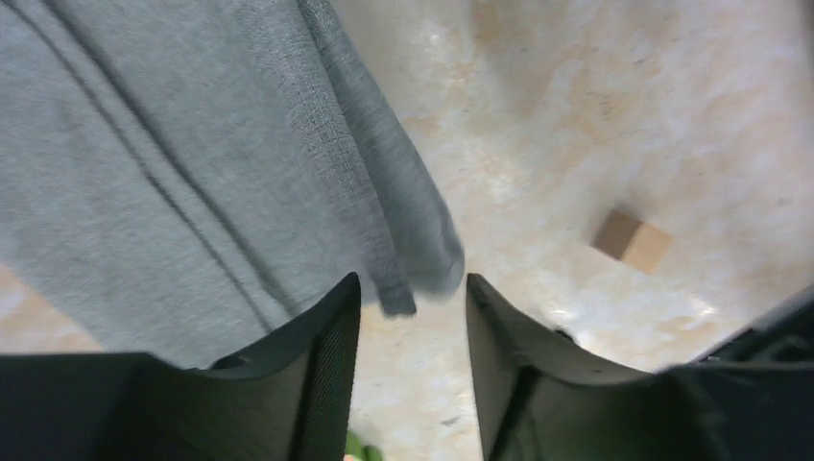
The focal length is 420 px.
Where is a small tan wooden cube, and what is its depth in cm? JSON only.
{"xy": [629, 240], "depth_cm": 22.2}
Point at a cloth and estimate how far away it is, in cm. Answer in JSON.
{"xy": [216, 181], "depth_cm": 18.3}
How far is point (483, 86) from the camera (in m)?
0.20
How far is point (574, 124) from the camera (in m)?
0.22
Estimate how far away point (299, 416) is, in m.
0.08
